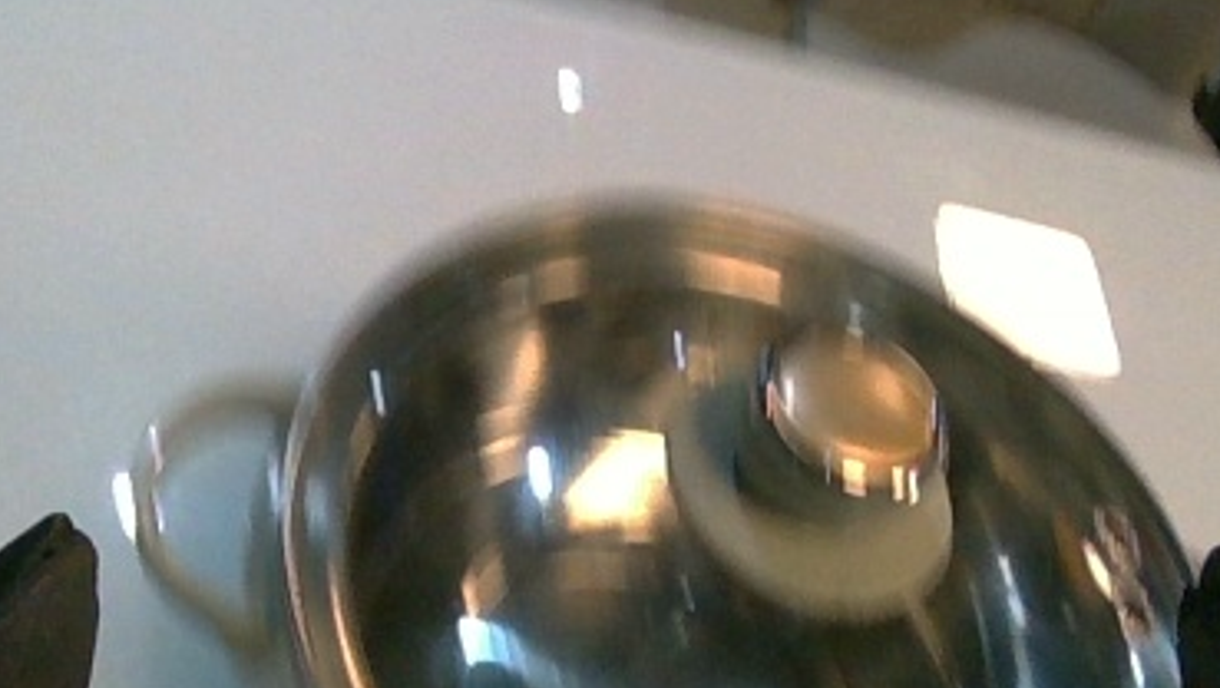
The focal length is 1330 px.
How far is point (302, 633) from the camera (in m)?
0.279
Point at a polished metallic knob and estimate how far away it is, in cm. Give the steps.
Location: (851, 401)
Edges: (788, 342), (928, 482)
Size in pixels = √((928 − 788)² + (482 − 342)²) = 198 px
Actual size ≈ 4.3 cm
Distance from the camera = focal length × actual size ÷ size in pixels = 1330 × 4.3 ÷ 198 = 28.9 cm
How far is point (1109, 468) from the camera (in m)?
0.337
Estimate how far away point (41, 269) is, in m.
0.529
